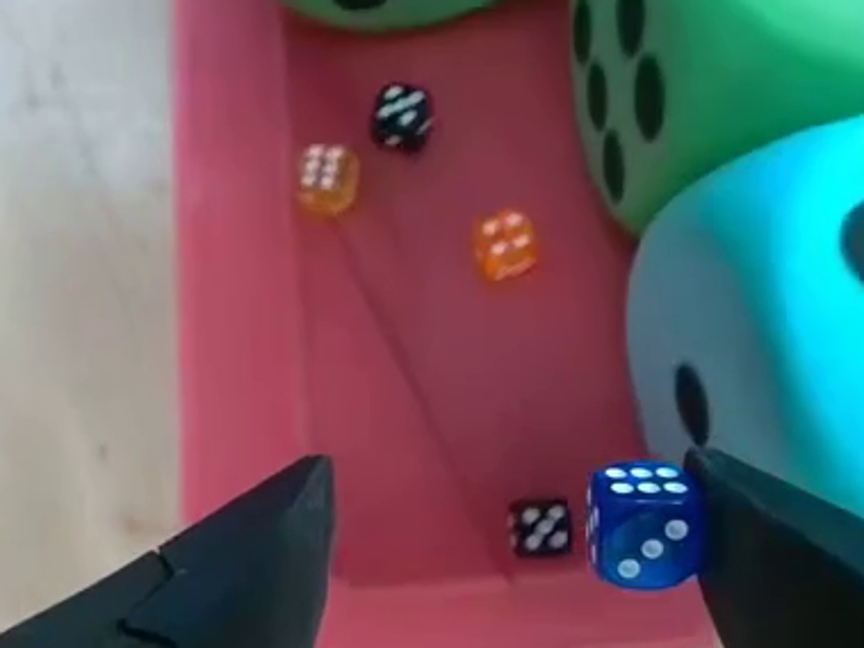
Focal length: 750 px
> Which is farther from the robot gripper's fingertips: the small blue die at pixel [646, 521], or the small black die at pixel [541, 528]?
small black die
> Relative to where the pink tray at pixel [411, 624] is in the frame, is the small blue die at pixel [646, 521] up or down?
up
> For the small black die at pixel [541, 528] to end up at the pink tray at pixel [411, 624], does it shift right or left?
left
